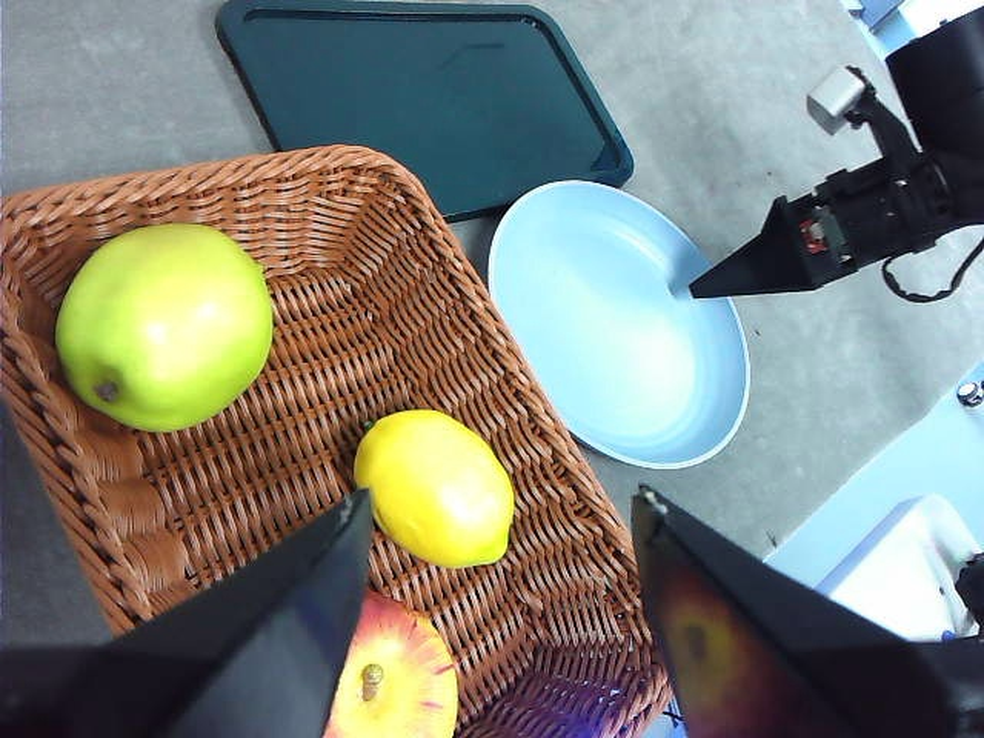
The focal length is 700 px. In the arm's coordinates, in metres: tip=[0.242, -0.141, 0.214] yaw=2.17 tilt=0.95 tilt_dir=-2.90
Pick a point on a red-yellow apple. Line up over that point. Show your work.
Red-yellow apple: at (392, 684)
Where the gripper would land: (287, 652)
Error right in the image ~ 0.023 m
Error up in the image ~ -0.018 m
Image right, in the arm's axes = (cos(yaw), sin(yaw)) = (cos(2.17), sin(2.17)) = (-0.564, 0.826)
Image up, in the arm's axes = (-sin(yaw), cos(yaw)) = (-0.826, -0.564)
Move = error right * image right + error up * image up = 0.023 * (-0.564, 0.826) + (-0.018) * (-0.826, -0.564) = (0.002, 0.029) m
New position = tip + move = (0.242, -0.141) + (0.002, 0.029) = (0.244, -0.112) m
Distance to move = sqrt(0.002**2 + 0.029**2) = 0.029 m
Already lined up (within 0.02 m)? 0.029 >= 0.02, so no
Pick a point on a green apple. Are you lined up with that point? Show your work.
Green apple: at (166, 325)
Where the gripper would land: (287, 652)
Error right in the image ~ -0.072 m
Error up in the image ~ 0.094 m
Image right, in the arm's axes = (cos(yaw), sin(yaw)) = (cos(2.17), sin(2.17)) = (-0.564, 0.826)
Image up, in the arm's axes = (-sin(yaw), cos(yaw)) = (-0.826, -0.564)
Move = error right * image right + error up * image up = -0.072 * (-0.564, 0.826) + 0.094 * (-0.826, -0.564) = (-0.037, -0.112) m
New position = tip + move = (0.242, -0.141) + (-0.037, -0.112) = (0.205, -0.253) m
Distance to move = sqrt((-0.037)**2 + (-0.112)**2) = 0.118 m
Lined up (within 0.02 m)? 0.118 >= 0.02, so no
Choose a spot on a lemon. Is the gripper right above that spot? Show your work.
Lemon: at (435, 486)
Where the gripper would land: (287, 652)
Error right in the image ~ 0.038 m
Error up in the image ~ 0.057 m
Image right, in the arm's axes = (cos(yaw), sin(yaw)) = (cos(2.17), sin(2.17)) = (-0.564, 0.826)
Image up, in the arm's axes = (-sin(yaw), cos(yaw)) = (-0.826, -0.564)
Move = error right * image right + error up * image up = 0.038 * (-0.564, 0.826) + 0.057 * (-0.826, -0.564) = (-0.069, -0.001) m
New position = tip + move = (0.242, -0.141) + (-0.069, -0.001) = (0.173, -0.142) m
Distance to move = sqrt((-0.069)**2 + (-0.001)**2) = 0.069 m
Lined up (within 0.02 m)? 0.069 >= 0.02, so no
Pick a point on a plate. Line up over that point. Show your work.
Plate: at (617, 331)
Where the gripper would land: (287, 652)
Error right in the image ~ 0.184 m
Error up in the image ~ 0.209 m
Image right, in the arm's axes = (cos(yaw), sin(yaw)) = (cos(2.17), sin(2.17)) = (-0.564, 0.826)
Image up, in the arm's axes = (-sin(yaw), cos(yaw)) = (-0.826, -0.564)
Move = error right * image right + error up * image up = 0.184 * (-0.564, 0.826) + 0.209 * (-0.826, -0.564) = (-0.276, 0.034) m
New position = tip + move = (0.242, -0.141) + (-0.276, 0.034) = (-0.034, -0.107) m
Distance to move = sqrt((-0.276)**2 + 0.034**2) = 0.278 m
Already lined up (within 0.02 m)? 0.278 >= 0.02, so no
